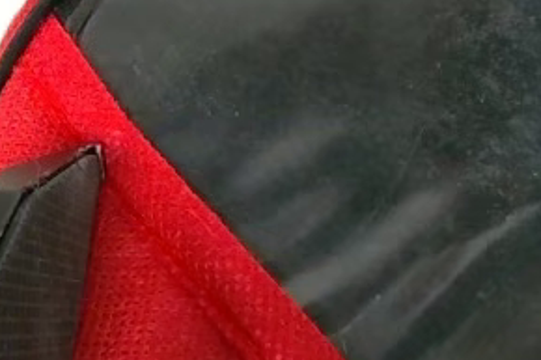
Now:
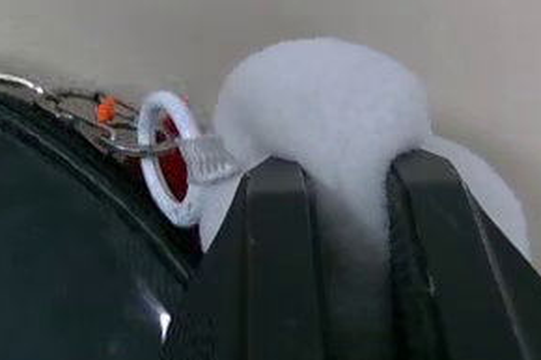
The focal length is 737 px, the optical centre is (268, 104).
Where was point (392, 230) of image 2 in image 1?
out of view
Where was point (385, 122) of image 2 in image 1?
out of view
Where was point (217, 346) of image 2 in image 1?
on the gripper
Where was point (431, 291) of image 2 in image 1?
on the gripper
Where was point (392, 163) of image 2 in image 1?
out of view
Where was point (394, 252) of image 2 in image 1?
on the gripper
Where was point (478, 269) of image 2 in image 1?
on the gripper
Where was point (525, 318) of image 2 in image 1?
on the gripper
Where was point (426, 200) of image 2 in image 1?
on the gripper
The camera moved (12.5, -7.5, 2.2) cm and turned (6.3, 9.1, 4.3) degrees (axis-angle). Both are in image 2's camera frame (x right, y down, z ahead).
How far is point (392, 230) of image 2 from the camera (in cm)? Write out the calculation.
Same point in image 1: out of view, so can't triangulate
Depth ≈ 7.9 cm
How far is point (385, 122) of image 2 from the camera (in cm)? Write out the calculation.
Same point in image 1: out of view, so can't triangulate
Depth ≈ 8.6 cm
